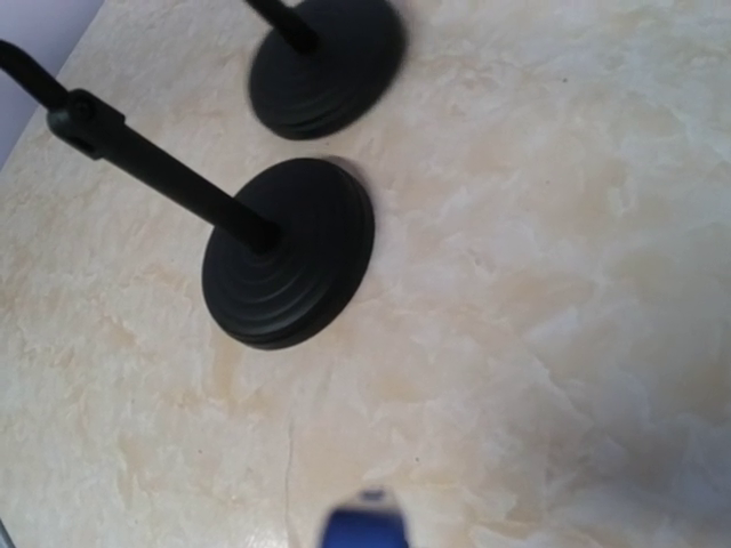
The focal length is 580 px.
Input: Tell me if pixel x=575, y=176 is nearer to the camera than 40 cm.
Output: yes
Input: What's the camera depth reading for pixel x=443, y=403?
Output: 24.6 cm
Input: Checking: how far is pixel x=411, y=367 from my camera right now?
Output: 26.1 cm
Input: For the log: distance between pixel x=255, y=454 and pixel x=400, y=177?
Output: 16.3 cm
